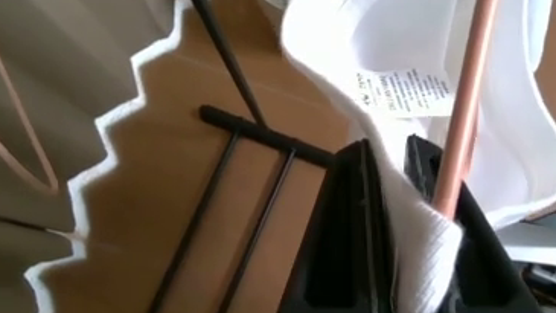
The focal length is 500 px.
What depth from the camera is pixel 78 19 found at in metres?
1.09

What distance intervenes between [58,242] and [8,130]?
36.5cm

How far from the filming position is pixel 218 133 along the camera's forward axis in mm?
1372

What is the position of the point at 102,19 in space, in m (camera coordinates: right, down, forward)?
(-0.372, -0.295, 1.149)

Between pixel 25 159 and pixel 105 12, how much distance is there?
35.5 cm

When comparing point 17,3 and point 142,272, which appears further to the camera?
point 142,272

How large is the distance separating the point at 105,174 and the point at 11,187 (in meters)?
0.31

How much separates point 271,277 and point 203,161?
1.181ft

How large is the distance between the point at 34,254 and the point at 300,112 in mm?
729

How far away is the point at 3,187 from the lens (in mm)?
1087

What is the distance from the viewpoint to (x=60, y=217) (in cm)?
128.1

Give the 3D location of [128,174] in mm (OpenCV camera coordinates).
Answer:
(-389, 51, 1382)

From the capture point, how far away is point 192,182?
1344 mm

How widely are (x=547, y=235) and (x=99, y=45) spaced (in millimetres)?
1062

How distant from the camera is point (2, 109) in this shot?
1018 mm

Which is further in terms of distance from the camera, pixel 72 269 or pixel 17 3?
pixel 72 269

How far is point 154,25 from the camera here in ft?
4.36

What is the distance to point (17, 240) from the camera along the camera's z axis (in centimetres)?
118.2

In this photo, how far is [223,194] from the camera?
1325mm

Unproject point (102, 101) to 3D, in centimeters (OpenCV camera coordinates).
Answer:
(-41.9, -13.1, 128.7)
